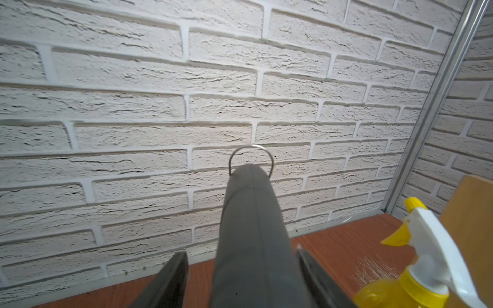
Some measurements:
Input: Is the yellow spray bottle leftwards compared to the claw? True or false?
Output: False.
Input: up/down in my cam frame to face the yellow spray bottle
Output: Down.
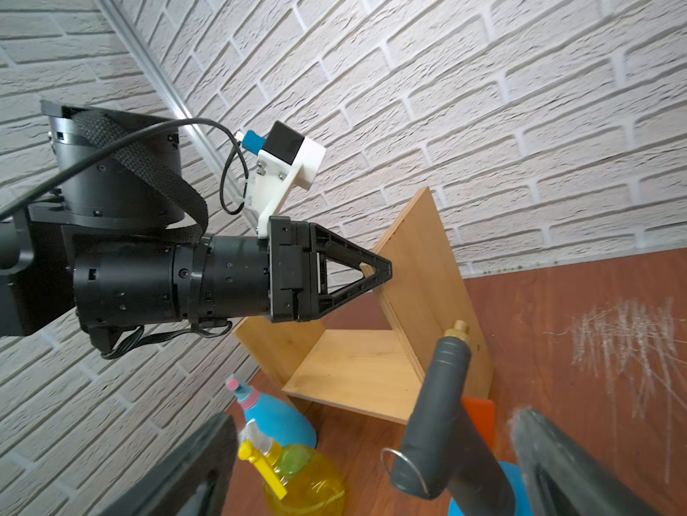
Input: Is the yellow spray bottle leftwards compared to the claw? True or false?
Output: True.
Input: up/down in my cam frame to face the yellow spray bottle
Output: Down.
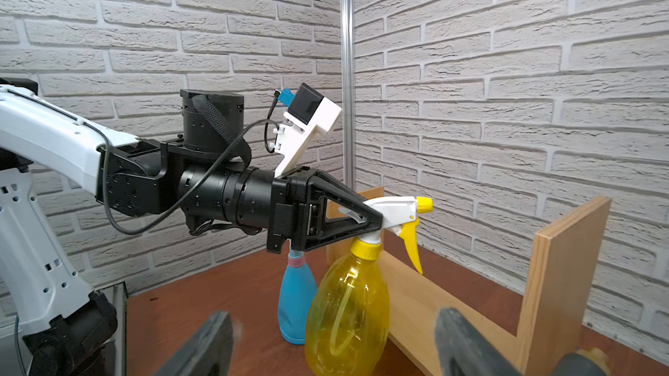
Input: Is the blue bottle leftwards compared to the claw? True or false?
Output: True.
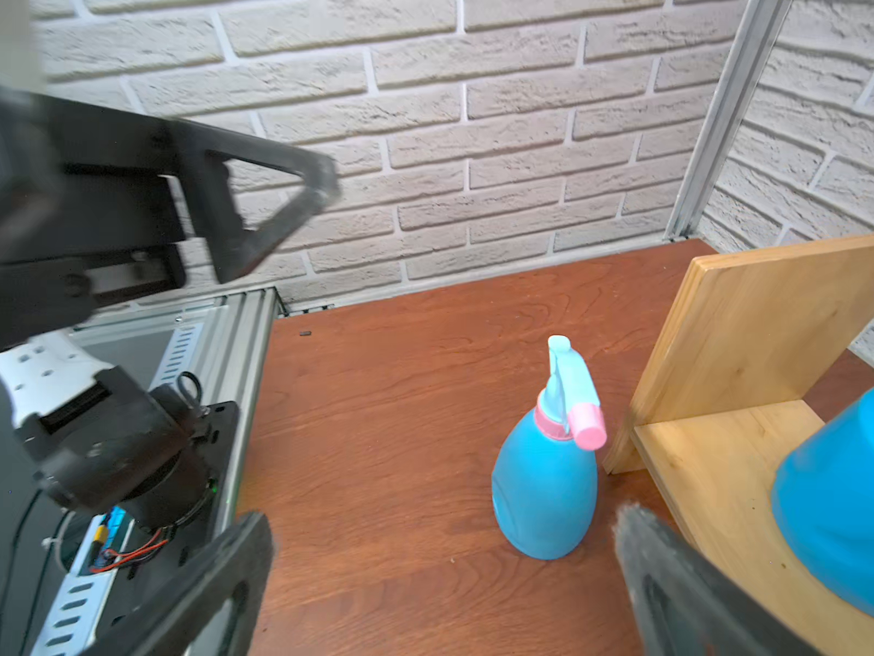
Input: Is the light-blue bottle at 544,474 leftwards compared to the claw? True or false?
Output: False.
